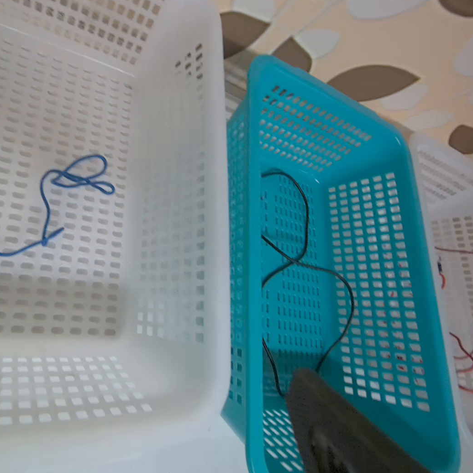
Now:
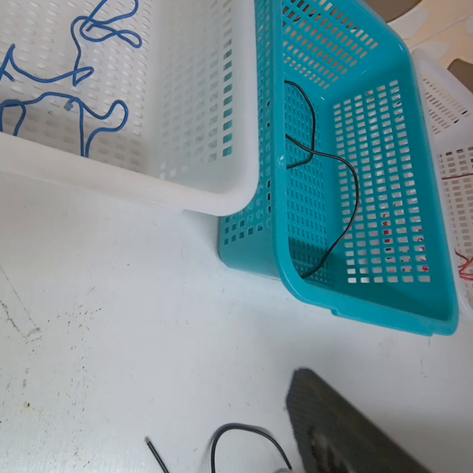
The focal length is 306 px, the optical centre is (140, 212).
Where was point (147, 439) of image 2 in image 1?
out of view
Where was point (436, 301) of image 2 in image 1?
[436, 438]
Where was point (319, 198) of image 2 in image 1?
[314, 297]
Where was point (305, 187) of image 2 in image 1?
[298, 287]
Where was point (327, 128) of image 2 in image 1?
[322, 213]
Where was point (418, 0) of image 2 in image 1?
[416, 78]
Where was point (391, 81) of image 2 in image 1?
[387, 173]
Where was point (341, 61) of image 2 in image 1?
[333, 150]
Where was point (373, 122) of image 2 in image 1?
[369, 215]
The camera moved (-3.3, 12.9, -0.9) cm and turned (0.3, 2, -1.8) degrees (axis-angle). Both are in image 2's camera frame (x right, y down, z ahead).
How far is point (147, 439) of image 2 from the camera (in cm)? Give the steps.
Same point in image 1: out of view, so can't triangulate
Estimated depth ≈ 24.2 cm
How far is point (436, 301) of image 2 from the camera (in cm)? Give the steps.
Same point in image 1: (436, 438)
Lens distortion: small, but non-square pixels can throw off triangulation
Estimated depth ≈ 31.4 cm
